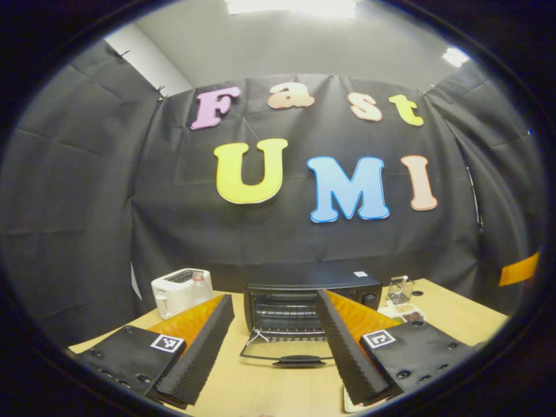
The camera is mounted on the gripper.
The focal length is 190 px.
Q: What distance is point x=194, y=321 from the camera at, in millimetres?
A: About 88 millimetres.
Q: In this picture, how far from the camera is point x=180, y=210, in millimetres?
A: About 794 millimetres.
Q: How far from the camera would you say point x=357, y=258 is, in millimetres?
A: About 702 millimetres.
